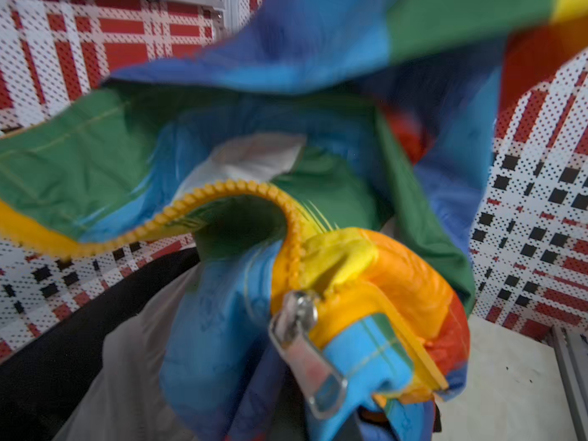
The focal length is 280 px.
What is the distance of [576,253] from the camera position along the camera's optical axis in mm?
440

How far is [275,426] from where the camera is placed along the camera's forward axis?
0.07 m

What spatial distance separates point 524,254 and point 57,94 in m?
0.77

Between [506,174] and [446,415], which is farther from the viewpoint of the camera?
[506,174]

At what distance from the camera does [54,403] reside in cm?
31.4

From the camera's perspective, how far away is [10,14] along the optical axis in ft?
1.10

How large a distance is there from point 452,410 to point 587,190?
1.201 ft

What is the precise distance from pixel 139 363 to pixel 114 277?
33.6 cm

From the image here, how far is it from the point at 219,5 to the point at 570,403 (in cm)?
85.4

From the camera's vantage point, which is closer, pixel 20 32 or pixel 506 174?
pixel 20 32

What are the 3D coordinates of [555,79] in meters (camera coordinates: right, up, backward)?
(0.368, 0.186, -0.366)

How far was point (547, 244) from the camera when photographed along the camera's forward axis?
454mm

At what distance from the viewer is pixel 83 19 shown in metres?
0.39

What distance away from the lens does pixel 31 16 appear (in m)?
0.35

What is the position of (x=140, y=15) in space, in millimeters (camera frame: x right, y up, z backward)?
(-239, 302, -446)

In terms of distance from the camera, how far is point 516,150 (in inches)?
16.60

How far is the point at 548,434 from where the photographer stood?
1.205ft

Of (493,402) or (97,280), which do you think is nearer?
(493,402)

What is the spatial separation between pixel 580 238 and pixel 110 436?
66.2 centimetres

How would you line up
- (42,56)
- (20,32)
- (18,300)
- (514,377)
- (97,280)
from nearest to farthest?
(20,32), (42,56), (514,377), (18,300), (97,280)

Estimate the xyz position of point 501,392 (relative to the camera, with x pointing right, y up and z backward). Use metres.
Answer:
(0.307, -0.236, -0.407)

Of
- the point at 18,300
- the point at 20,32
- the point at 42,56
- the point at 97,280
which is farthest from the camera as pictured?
the point at 97,280

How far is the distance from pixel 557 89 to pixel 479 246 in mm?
261
